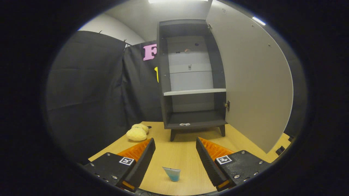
**Question:** Find the real distance, not the image one, between the point at [195, 74] and the worktop at pixel [177, 155]. Measure in cm.
**Answer:** I'd say 63.5 centimetres.

**Question:** Please compare the point at [114, 106] and the worktop at pixel [177, 155] and say which is nearer to the camera.
**Answer:** The worktop at pixel [177, 155].

**Question:** I'm trying to figure out if the point at [251, 112] or the point at [176, 139] is closer to the camera. Which?
**Answer:** It looks like the point at [251, 112] is nearer.

**Question:** the point at [166, 117] further from lens than the point at [213, 71]
**Answer:** no

**Question:** how about the point at [195, 74], is it farther than 27 centimetres from the camera
**Answer:** yes

**Question:** Where along the depth axis is the point at [233, 83], counting from the camera (cm)?
**Answer:** Depth: 33.1 centimetres.

